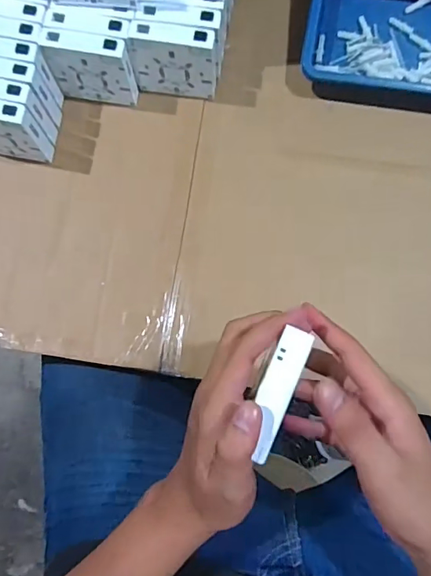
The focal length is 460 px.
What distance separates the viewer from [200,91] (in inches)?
21.34

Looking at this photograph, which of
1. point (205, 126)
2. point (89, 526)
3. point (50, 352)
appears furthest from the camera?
point (205, 126)

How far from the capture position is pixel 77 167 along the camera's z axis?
21.17 inches

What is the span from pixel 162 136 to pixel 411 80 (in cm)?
28.8

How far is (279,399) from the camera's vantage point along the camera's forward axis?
11.13 inches

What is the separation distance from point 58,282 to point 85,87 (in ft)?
0.73

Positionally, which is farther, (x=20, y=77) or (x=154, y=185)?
(x=154, y=185)

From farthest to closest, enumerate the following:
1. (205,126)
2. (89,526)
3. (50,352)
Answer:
(205,126), (50,352), (89,526)

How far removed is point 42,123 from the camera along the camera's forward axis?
0.50m

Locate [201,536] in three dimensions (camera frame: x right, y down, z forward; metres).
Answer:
(-0.010, 0.177, 0.321)

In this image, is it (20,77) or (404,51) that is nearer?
(20,77)

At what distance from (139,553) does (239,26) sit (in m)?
0.56

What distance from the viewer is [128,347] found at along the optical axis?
0.49 m

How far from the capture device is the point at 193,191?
53.0 cm

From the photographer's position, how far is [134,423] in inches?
19.21

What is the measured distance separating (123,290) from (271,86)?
29.3 centimetres

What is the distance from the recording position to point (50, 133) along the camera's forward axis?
523 millimetres

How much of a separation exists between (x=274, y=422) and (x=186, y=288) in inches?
9.95

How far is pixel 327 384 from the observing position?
0.27m

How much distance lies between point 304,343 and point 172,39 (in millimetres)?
350

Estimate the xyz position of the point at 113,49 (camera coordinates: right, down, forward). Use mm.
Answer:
(-101, -236, 469)

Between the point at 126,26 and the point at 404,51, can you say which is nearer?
the point at 126,26

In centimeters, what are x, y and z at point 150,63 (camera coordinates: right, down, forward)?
(-7.0, -24.0, 50.7)
